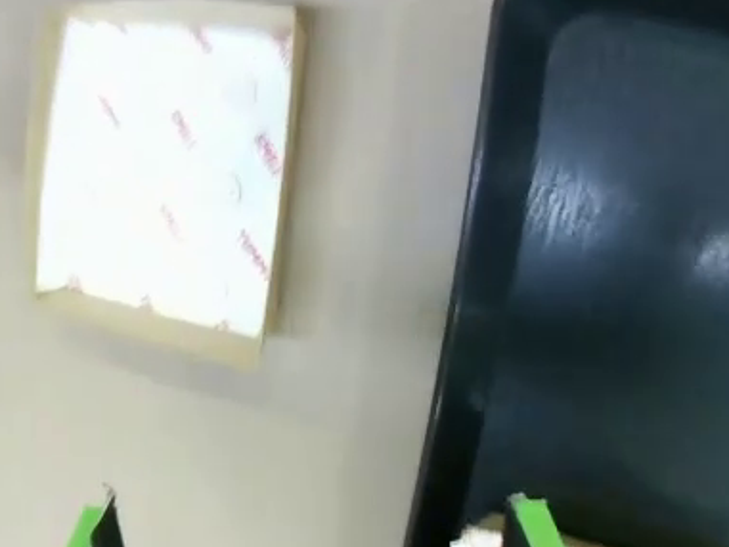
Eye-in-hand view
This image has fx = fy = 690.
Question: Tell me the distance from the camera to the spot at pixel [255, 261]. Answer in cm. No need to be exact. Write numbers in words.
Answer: Twenty-nine centimetres.

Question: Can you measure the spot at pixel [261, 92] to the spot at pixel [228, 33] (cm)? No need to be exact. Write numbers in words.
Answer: Three centimetres.

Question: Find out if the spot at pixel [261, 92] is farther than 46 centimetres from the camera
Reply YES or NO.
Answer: NO.

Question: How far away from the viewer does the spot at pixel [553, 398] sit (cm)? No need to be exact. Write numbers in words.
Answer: Twenty-seven centimetres.

